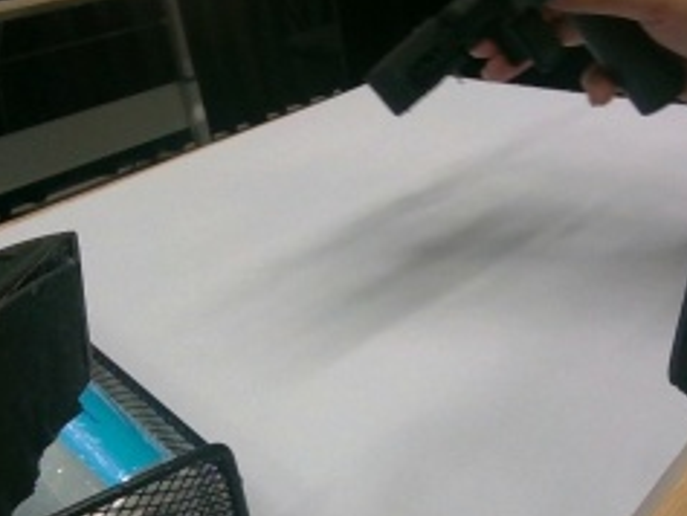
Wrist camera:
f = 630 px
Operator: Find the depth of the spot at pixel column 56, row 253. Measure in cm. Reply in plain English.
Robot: The camera depth at the spot at pixel column 56, row 253 is 8.4 cm.
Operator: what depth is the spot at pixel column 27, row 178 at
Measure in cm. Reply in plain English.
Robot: The spot at pixel column 27, row 178 appears at a camera distance of 184.3 cm.
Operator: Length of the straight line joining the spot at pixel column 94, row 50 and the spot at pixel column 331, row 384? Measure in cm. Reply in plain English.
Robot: The spot at pixel column 94, row 50 and the spot at pixel column 331, row 384 are 203.1 cm apart.
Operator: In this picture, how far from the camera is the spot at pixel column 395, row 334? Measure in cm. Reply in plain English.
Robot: Relative to the camera, the spot at pixel column 395, row 334 sits at a depth of 33.7 cm.
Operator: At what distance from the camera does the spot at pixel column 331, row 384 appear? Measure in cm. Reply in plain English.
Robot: The z-distance from the camera to the spot at pixel column 331, row 384 is 31.0 cm.
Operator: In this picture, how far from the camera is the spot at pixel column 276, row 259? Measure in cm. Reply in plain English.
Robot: The spot at pixel column 276, row 259 is at a depth of 42.2 cm.
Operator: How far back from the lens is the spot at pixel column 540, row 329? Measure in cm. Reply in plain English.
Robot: From where the picture was taken, the spot at pixel column 540, row 329 is about 32.6 cm away.
